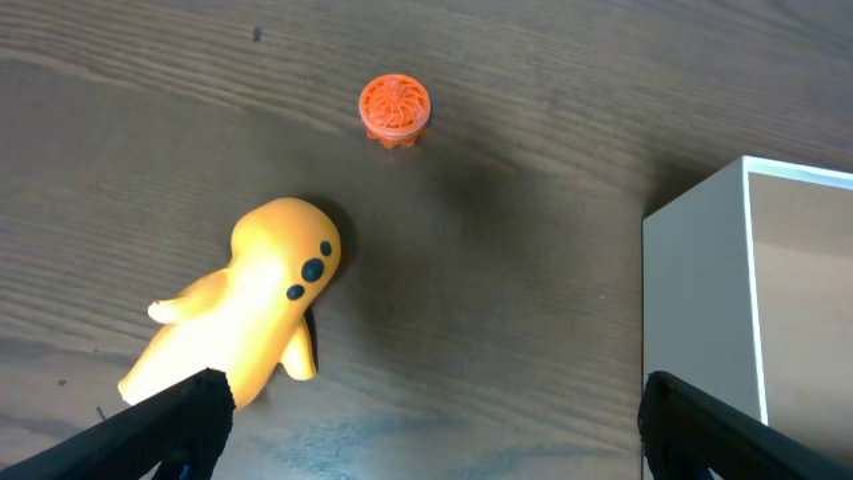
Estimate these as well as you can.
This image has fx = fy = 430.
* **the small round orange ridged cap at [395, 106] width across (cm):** 5.1
